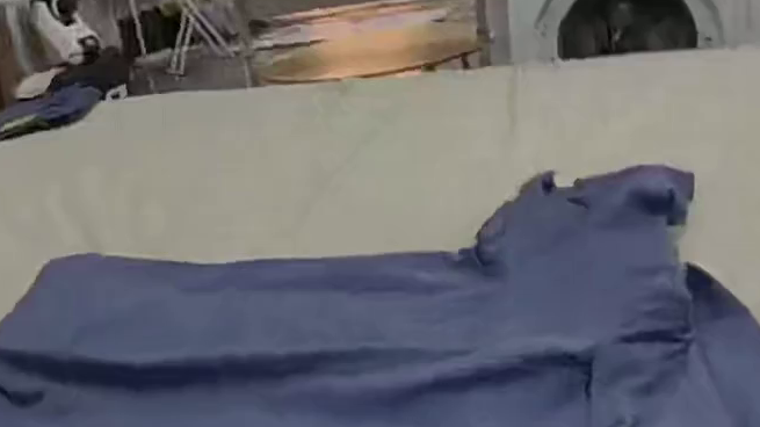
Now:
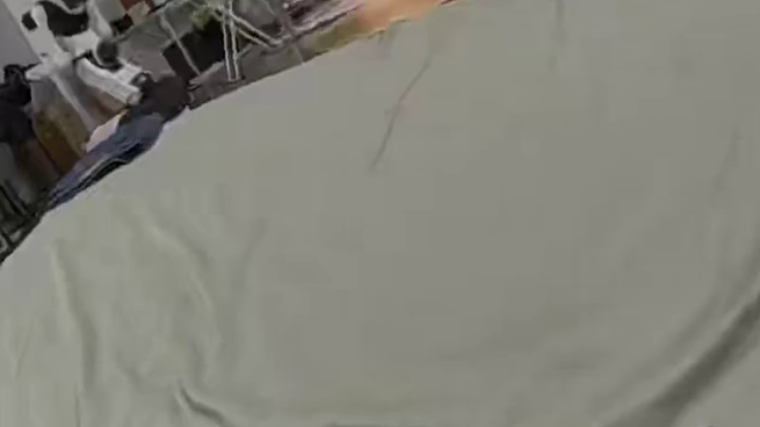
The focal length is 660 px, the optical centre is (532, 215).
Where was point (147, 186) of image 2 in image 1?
[66, 163]
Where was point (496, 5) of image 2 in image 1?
[454, 93]
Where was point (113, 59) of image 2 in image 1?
[68, 12]
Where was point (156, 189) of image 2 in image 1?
[73, 170]
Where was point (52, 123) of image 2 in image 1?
out of view
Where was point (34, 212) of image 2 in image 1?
out of view
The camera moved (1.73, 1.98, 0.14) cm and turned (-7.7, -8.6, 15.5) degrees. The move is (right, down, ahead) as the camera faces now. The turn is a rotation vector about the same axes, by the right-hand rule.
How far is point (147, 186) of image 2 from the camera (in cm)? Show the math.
In image 1: (66, 163)
Lens distortion: too large to triangulate
Depth ≈ 94.1 cm
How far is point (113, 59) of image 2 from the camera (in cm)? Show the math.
In image 1: (68, 12)
Lens distortion: too large to triangulate
Depth ≈ 354.5 cm
